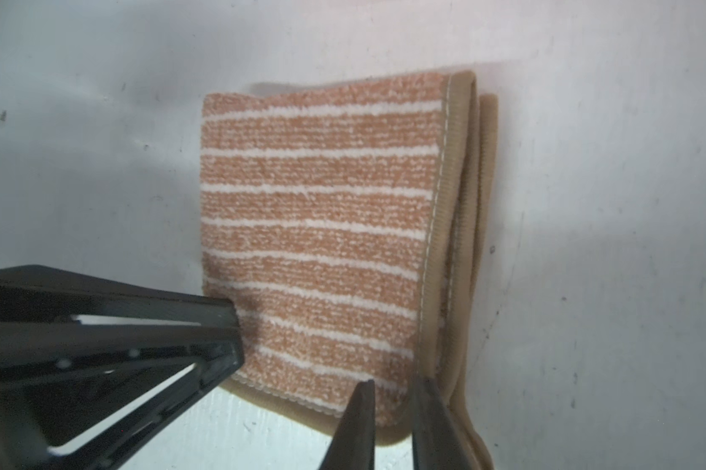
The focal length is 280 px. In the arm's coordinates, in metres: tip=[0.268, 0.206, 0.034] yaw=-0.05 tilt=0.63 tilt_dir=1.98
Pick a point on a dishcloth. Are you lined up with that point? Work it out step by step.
Dishcloth: at (345, 177)
Spot straight below the gripper: (382, 375)
Error right in the image ≈ -0.013 m
Error up in the image ≈ 0.068 m
Image right, in the arm's axes = (cos(yaw), sin(yaw)) = (cos(-0.05), sin(-0.05)) = (0.999, -0.050)
Image up, in the arm's axes = (-sin(yaw), cos(yaw)) = (0.050, 0.999)
Move = error right · image right + error up · image up = -0.013 · (0.999, -0.050) + 0.068 · (0.050, 0.999) = (-0.010, 0.069) m
New position = tip + move = (0.268, 0.206) + (-0.010, 0.069) = (0.258, 0.275) m
Distance to move = √((-0.010)² + 0.069²) = 0.070 m
Lined up (within 0.02 m)? 0.070 ≥ 0.02, so no
